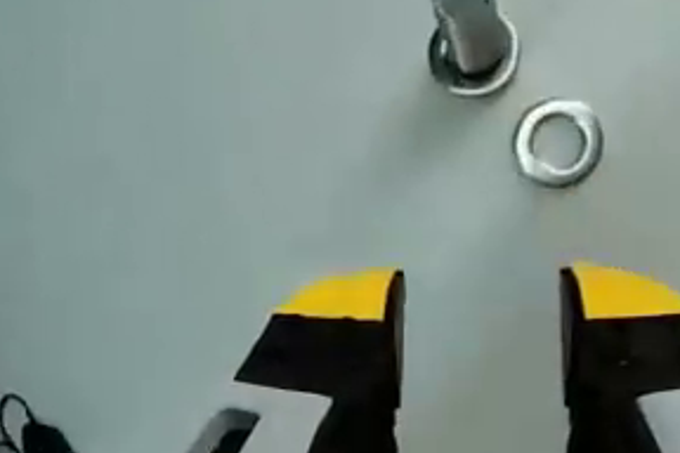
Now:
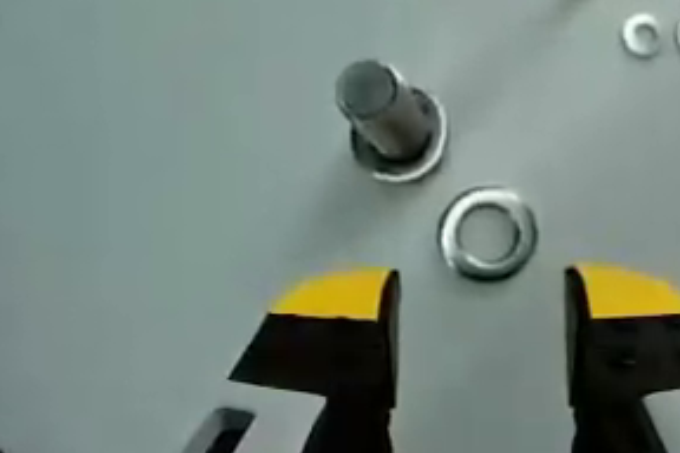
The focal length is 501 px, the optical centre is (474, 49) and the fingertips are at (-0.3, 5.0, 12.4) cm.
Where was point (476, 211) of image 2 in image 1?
[547, 121]
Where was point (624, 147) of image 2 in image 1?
[674, 60]
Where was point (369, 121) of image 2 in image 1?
[460, 27]
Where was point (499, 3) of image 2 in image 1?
out of view
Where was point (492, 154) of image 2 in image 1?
[559, 68]
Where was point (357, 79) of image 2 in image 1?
out of view
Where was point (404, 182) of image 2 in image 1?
[480, 96]
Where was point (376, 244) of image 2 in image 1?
[453, 157]
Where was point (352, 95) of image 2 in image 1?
[448, 1]
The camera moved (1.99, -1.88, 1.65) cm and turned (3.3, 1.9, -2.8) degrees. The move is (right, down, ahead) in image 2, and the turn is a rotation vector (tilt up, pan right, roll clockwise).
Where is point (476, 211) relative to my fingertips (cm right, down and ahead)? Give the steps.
In image 1: (547, 121)
Lens distortion: too large to triangulate
Estimated depth: about 18.1 cm
Right of the camera: about 0.1 cm
Down from the camera: about 6.1 cm
Offset = (right, down, depth) - fingertips = (0.1, 6.1, 18.1) - (-0.3, 5.0, 12.4) = (0.4, 1.1, 5.7) cm
Between the fingers? no
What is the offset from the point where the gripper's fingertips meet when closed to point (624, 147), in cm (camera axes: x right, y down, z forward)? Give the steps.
In image 1: (674, 60)
Lens distortion: too large to triangulate
Estimated depth: about 18.8 cm
Right of the camera: about 5.9 cm
Down from the camera: about 3.8 cm
Offset = (right, down, depth) - fingertips = (5.9, 3.8, 18.8) - (-0.3, 5.0, 12.4) = (6.2, -1.2, 6.4) cm
Between the fingers? no
